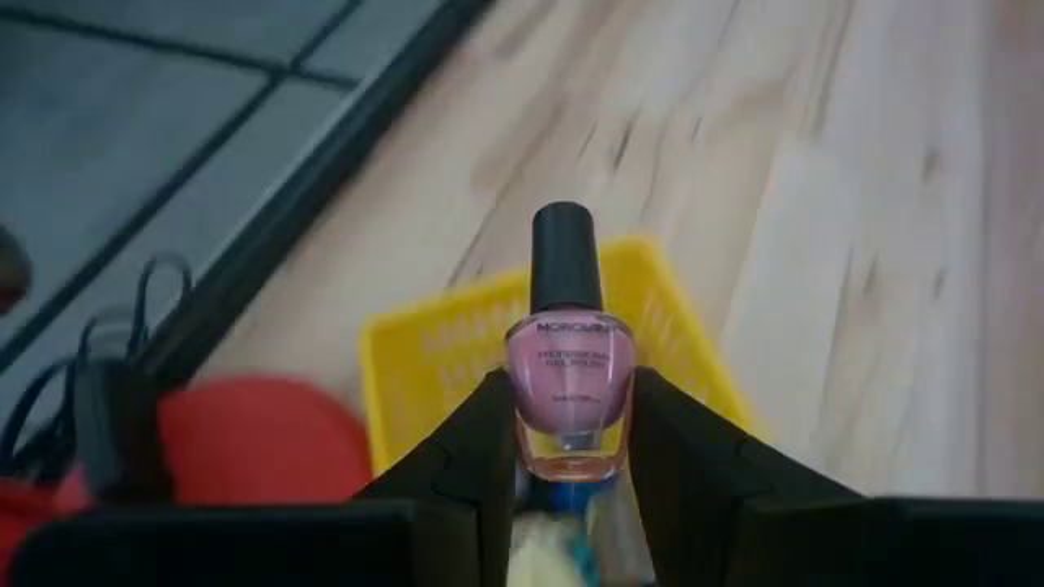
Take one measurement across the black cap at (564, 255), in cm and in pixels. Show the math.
Physical span ~ 1.5 cm
Edges: (533, 257), (596, 254)
Apparent span = sqrt((596 - 533)**2 + (257 - 254)**2) = 63 px
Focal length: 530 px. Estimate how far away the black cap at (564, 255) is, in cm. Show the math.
Distance = focal length * physical span / apparent span = 530 * 1.5 / 63 = 12.6 cm
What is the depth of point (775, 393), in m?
0.22
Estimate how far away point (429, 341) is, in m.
0.20
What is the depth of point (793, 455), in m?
0.20
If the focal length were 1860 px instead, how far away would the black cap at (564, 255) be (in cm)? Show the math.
Distance = focal length * physical span / apparent span = 1860 * 1.5 / 63 = 44.3 cm
